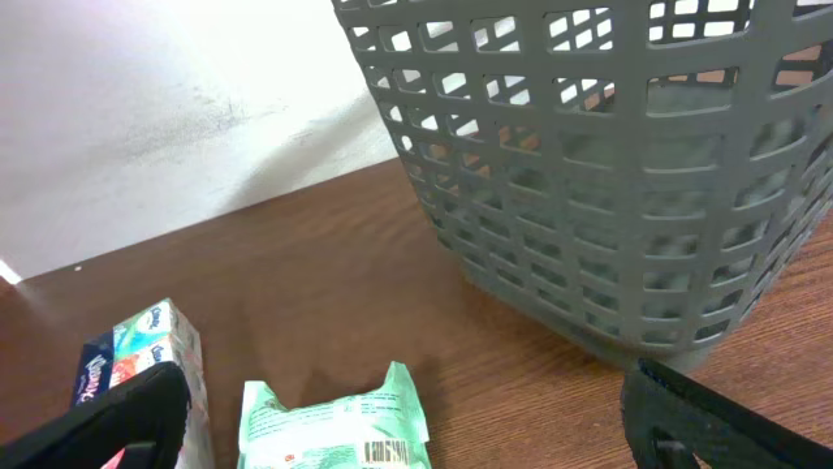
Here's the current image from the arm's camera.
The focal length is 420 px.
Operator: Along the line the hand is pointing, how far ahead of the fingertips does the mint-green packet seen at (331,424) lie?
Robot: Roughly 0.092 m.
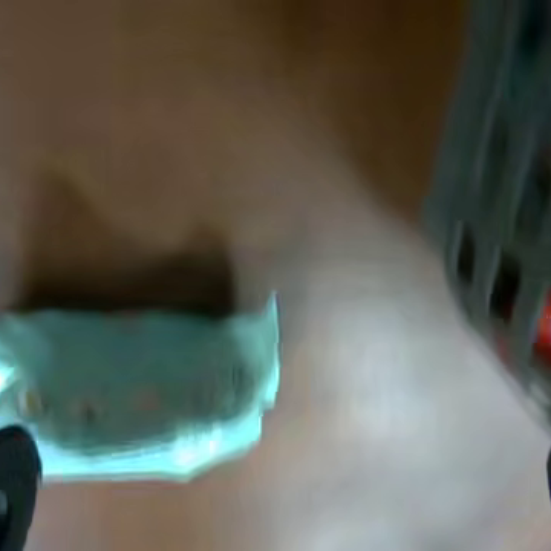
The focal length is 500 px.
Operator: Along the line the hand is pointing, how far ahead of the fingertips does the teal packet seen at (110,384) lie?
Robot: Roughly 0.065 m.
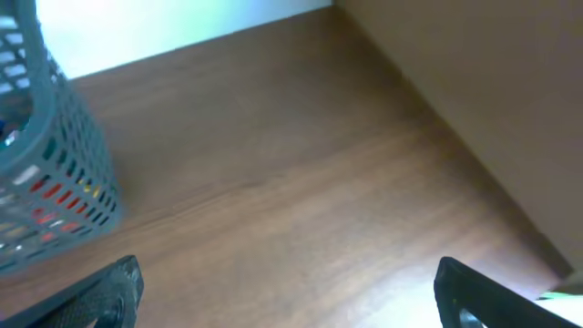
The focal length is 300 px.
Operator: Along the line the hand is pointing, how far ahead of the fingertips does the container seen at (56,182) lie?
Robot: Roughly 0.214 m.
